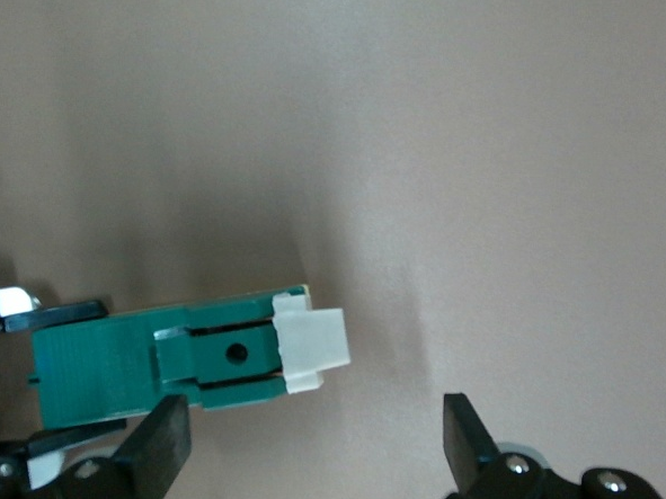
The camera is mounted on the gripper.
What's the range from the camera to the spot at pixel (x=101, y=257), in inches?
8.6 in
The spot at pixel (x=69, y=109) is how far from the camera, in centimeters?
22.2 cm
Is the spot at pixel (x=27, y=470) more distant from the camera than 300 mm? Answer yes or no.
No
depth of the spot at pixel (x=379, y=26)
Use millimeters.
229 mm
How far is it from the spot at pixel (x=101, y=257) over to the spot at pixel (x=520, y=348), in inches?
8.6 in
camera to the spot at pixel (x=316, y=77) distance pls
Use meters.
0.227 m
